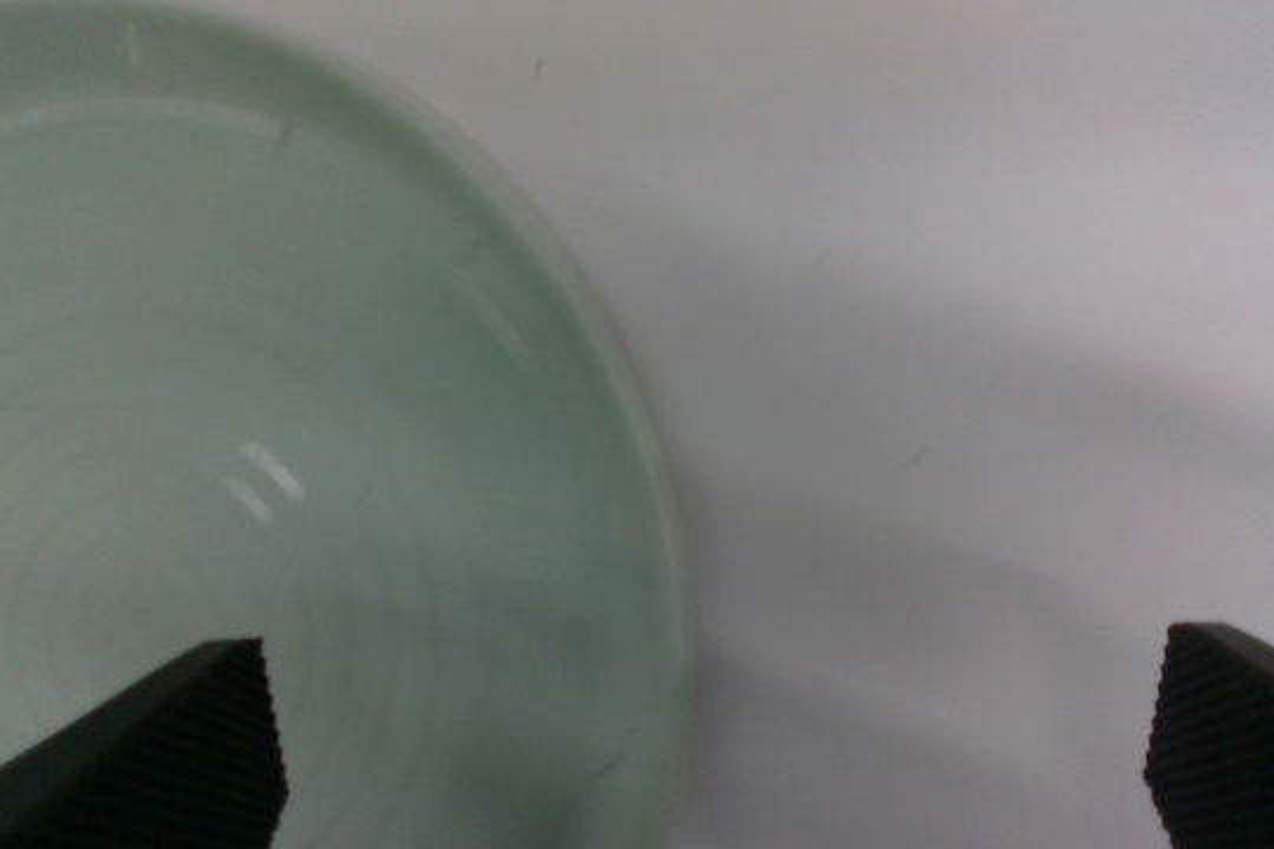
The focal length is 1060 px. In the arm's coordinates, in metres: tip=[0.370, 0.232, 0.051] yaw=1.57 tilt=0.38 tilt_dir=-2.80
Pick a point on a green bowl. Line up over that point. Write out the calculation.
Green bowl: at (392, 402)
Spot straight below the gripper: (755, 645)
Gap right in the picture ≈ -0.056 m
Gap up in the picture ≈ 0.037 m
Picture right, in the arm's axes = (cos(yaw), sin(yaw)) = (cos(1.57), sin(1.57)) = (0.001, 1.000)
Picture up, in the arm's axes = (-sin(yaw), cos(yaw)) = (-1.000, 0.001)
Move = gap right · picture right + gap up · picture up = -0.056 · (0.001, 1.000) + 0.037 · (-1.000, 0.001) = (-0.037, -0.056) m
New position = tip + move = (0.370, 0.232) + (-0.037, -0.056) = (0.333, 0.176) m
Distance to move = √((-0.037)² + (-0.056)²) = 0.067 m
Lined up before the move (within 0.02 m)? 0.067 ≥ 0.02, so no
